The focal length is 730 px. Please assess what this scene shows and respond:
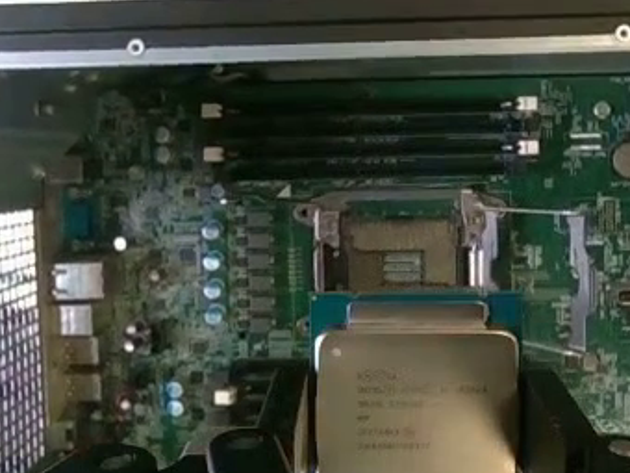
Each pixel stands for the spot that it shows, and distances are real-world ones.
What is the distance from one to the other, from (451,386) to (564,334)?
0.794 ft

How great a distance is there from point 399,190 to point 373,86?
52 mm

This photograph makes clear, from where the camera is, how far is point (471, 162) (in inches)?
13.72

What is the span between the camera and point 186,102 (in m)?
0.36

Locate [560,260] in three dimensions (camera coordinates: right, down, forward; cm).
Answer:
(12.1, 1.2, 35.4)

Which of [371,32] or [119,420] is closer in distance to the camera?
[371,32]

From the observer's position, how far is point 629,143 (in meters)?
0.34

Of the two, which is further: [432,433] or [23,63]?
[23,63]

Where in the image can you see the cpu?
(415, 421)

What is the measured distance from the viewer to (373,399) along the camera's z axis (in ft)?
0.45

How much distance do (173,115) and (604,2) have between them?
0.22m

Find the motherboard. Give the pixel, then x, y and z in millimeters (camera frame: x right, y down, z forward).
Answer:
(597, 288), at (139, 25, 353)

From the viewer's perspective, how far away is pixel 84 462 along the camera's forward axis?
0.10 metres

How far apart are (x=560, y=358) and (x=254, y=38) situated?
0.779ft

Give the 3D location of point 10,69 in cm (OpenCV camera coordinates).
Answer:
(-8.8, -4.8, 21.2)

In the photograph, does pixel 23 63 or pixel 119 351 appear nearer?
pixel 23 63

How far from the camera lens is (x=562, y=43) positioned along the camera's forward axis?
0.656 ft

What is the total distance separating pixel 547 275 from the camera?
355mm

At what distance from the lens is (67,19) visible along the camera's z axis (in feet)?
0.68
